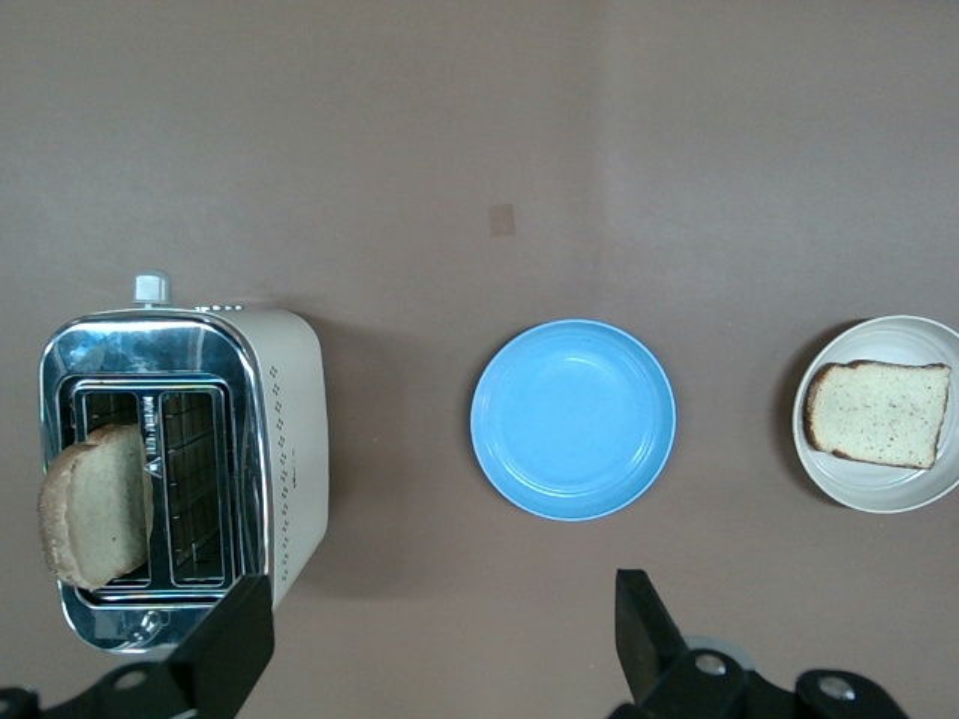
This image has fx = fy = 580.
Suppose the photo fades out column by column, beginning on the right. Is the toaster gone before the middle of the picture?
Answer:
no
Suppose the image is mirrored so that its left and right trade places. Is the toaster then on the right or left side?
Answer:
right
